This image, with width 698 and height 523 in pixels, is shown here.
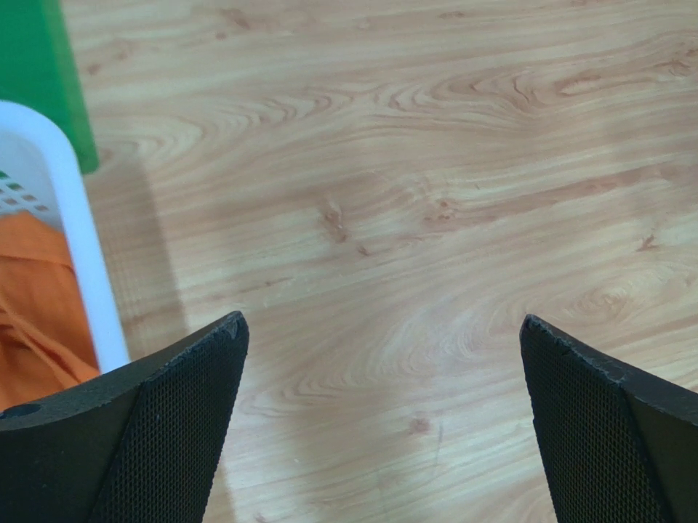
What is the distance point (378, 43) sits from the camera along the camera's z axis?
39.7cm

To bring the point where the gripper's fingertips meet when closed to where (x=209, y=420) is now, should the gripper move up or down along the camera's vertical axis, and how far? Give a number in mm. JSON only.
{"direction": "down", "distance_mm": 19}

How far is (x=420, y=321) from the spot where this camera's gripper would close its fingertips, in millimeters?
228

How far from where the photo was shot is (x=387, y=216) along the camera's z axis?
37.8cm

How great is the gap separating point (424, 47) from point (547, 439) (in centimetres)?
36.6

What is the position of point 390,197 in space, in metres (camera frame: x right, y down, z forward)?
(0.034, -0.051, 0.380)

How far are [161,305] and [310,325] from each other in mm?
106

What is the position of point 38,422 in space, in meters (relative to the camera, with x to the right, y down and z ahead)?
(-0.043, 0.022, 0.068)

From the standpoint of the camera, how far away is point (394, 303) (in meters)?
0.37

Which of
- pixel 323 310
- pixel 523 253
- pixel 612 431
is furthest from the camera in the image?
pixel 523 253

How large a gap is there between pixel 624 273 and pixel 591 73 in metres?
0.19

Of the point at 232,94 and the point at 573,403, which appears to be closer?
the point at 573,403

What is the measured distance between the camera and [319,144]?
378 mm

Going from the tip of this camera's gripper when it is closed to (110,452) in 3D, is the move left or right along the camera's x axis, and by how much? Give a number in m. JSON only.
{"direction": "left", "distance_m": 0.049}

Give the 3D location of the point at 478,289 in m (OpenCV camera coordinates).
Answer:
(0.106, 0.023, 0.379)

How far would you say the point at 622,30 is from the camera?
17.00 inches

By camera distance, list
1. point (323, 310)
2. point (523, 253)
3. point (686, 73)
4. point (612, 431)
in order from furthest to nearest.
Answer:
point (686, 73), point (523, 253), point (323, 310), point (612, 431)

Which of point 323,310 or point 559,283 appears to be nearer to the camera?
point 323,310

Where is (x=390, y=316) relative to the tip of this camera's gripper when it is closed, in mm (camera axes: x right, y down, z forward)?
(22, 22, 219)

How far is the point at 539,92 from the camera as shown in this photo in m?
0.41

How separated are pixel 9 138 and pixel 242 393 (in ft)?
0.68

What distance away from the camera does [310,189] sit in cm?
37.2

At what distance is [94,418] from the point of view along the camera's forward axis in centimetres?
7.4

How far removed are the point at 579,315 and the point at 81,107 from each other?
424mm

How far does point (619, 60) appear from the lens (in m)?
0.43

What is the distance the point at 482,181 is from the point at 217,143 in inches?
8.45

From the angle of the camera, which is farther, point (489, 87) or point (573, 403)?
point (489, 87)
